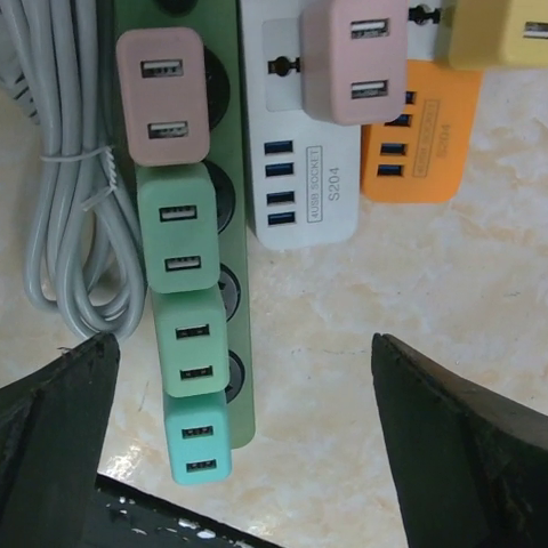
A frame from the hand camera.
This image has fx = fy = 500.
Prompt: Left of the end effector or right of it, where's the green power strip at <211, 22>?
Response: The answer is left.

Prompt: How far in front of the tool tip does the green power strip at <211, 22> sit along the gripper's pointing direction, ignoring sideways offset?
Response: 111 mm or so.

